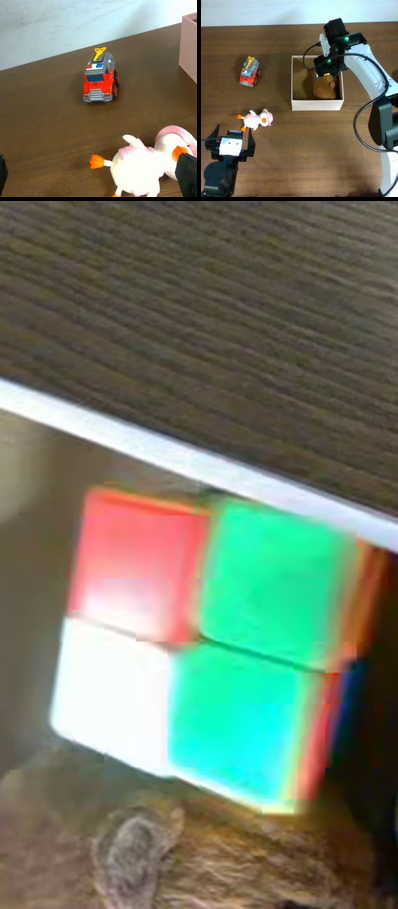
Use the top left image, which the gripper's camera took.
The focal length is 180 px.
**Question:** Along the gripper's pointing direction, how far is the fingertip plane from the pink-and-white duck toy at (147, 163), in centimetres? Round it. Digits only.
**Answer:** 7

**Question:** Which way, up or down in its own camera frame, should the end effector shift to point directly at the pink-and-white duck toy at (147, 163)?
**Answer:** down

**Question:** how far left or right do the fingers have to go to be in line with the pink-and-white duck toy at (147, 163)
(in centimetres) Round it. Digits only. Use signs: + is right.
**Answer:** +6

